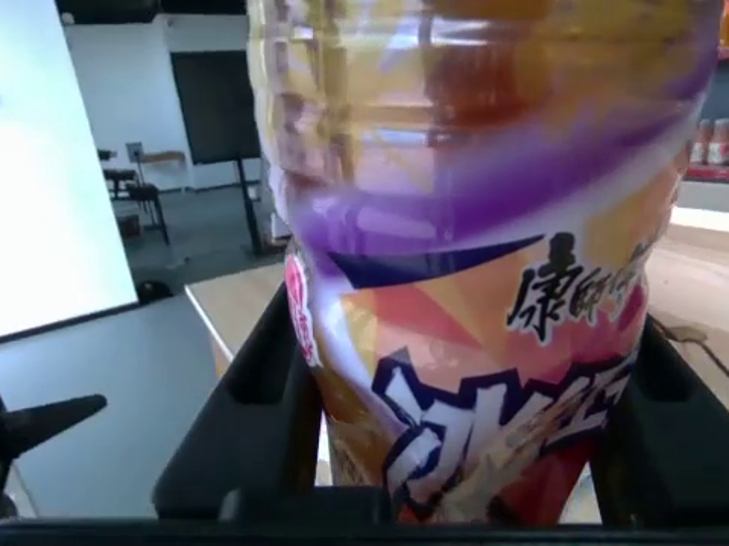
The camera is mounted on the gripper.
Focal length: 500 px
(1) Check whether the spot at pixel 699,158 lies at a greater depth than the spot at pixel 678,263.
Solution: Yes.
(2) which is deeper the spot at pixel 711,342 or the spot at pixel 225,319
Solution: spot at pixel 225,319
(3) Find the distance between the spot at pixel 705,255 and the camera. Use inches. Number only.
Solution: 21
(4) The spot at pixel 699,158 is how far from the spot at pixel 670,269 (inches)? Number only.
Solution: 59
(5) Please report the distance between the lens and the spot at pixel 258,287. Use inches. Number only.
Solution: 39
(6) In three-dimensional space, how far apart are the spot at pixel 258,287 and the spot at pixel 711,342 (inches)? Number only.
Solution: 29
(7) How far away does the spot at pixel 670,269 sit from the point where this was shot (inches)? Number only.
Solution: 23
